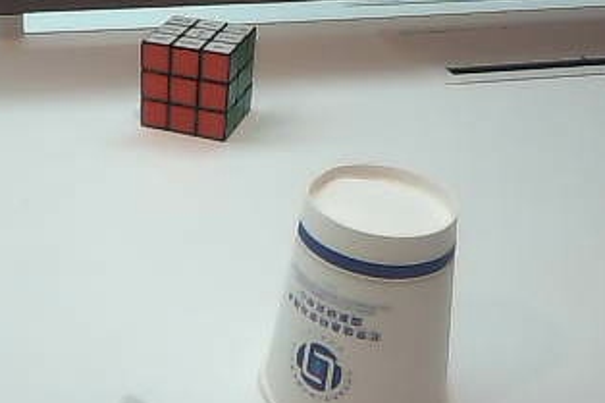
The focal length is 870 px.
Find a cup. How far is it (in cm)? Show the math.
Location: (365, 303)
Edges: (279, 306), (451, 315)
Span in pixels = sqrt((451 - 279)^2 + (315 - 306)^2) = 172 px
Physical span: about 5.9 cm
Distance = focal length * physical span / span in pixels = 870 * 5.9 / 172 = 29.8 cm
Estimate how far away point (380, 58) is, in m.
0.66
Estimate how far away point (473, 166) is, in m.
0.51
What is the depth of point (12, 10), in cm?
67.6
